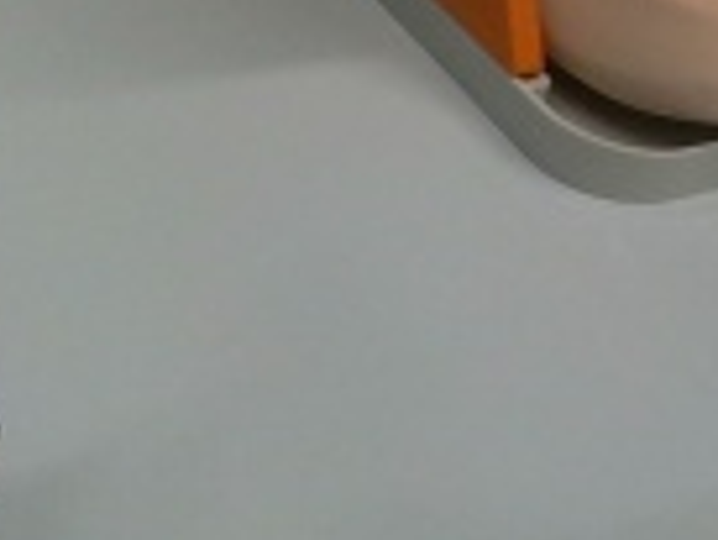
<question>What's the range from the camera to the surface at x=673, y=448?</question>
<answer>177 mm</answer>
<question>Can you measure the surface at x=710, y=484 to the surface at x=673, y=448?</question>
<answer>8 mm</answer>
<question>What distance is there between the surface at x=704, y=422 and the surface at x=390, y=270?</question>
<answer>57 mm</answer>
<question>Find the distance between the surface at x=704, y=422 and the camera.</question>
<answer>182 mm</answer>
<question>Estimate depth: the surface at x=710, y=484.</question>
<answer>172 mm</answer>
